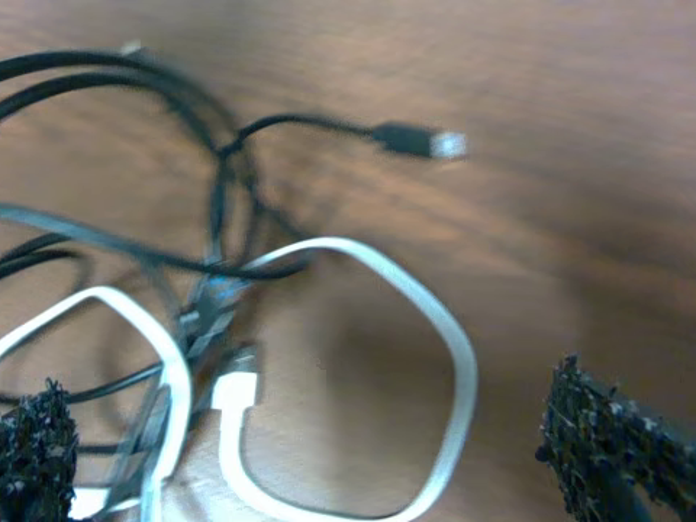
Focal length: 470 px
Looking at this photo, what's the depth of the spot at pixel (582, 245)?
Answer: 214 mm
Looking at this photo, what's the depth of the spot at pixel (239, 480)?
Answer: 185 mm
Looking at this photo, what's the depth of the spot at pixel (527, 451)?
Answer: 184 mm
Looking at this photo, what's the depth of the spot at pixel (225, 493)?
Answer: 183 mm
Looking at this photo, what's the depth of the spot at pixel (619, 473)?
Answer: 75 mm
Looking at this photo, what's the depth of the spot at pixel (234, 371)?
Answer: 201 mm
